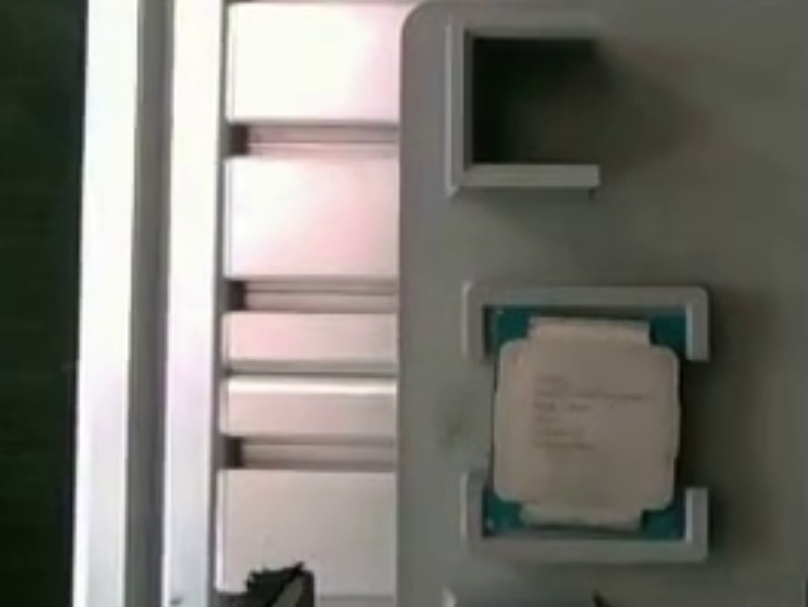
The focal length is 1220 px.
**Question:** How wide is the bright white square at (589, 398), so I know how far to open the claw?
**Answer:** roughly 43 mm

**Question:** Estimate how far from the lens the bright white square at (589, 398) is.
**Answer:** The camera is 285 mm from the bright white square at (589, 398).

